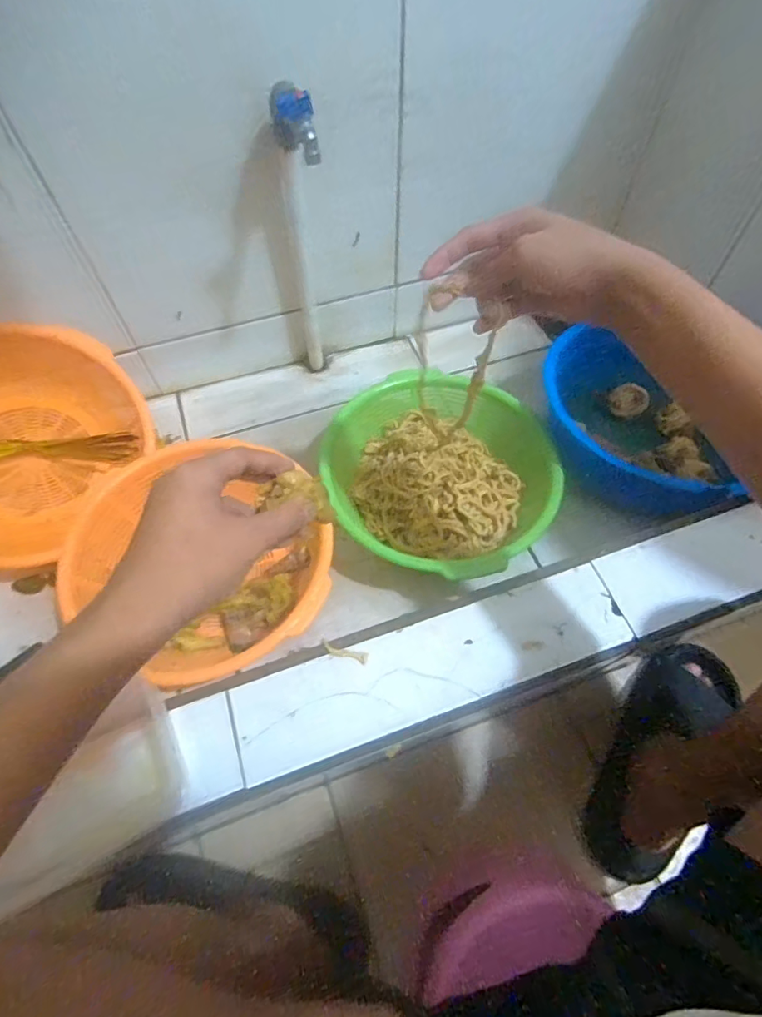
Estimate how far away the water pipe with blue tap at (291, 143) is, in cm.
64.6
